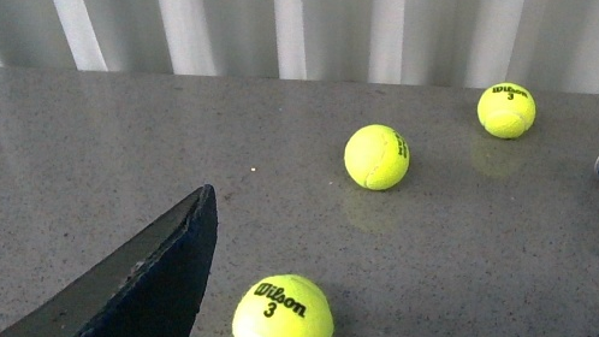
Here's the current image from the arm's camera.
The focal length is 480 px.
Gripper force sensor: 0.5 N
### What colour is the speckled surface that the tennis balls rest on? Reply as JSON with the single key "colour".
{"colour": "dark grey"}

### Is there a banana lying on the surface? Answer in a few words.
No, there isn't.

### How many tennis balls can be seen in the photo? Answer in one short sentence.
There are three tennis balls.

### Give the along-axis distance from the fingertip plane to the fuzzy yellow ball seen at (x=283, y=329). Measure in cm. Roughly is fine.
About 11 centimeters.

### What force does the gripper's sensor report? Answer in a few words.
0.5 N

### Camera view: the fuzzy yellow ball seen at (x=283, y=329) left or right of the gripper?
My answer: left.

